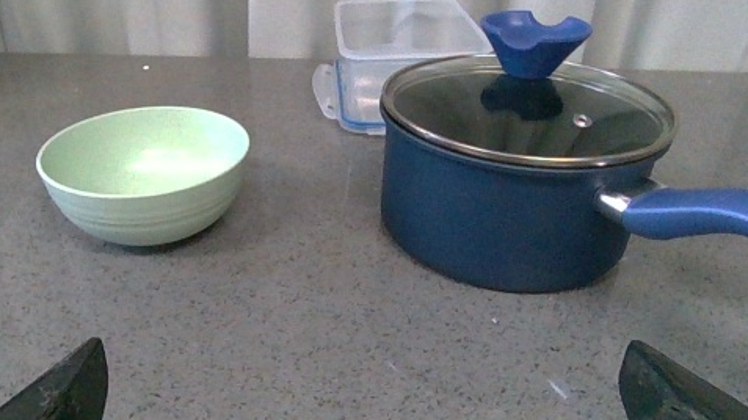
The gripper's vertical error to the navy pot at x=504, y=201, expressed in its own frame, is 8.7 centimeters down.
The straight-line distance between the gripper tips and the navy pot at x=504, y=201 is 24.8 centimeters.
